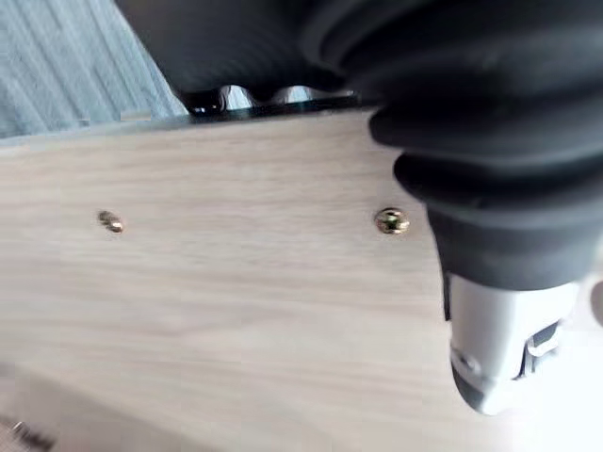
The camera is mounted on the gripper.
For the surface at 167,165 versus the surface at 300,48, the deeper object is the surface at 167,165.
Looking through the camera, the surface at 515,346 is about 6.4 centimeters away.
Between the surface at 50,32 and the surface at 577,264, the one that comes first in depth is the surface at 577,264.
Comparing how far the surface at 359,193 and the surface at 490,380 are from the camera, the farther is the surface at 359,193.
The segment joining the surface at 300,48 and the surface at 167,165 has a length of 8.0 centimeters.
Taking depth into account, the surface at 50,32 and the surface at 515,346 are 102.3 centimeters apart.
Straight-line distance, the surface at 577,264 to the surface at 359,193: 6.4 centimeters.
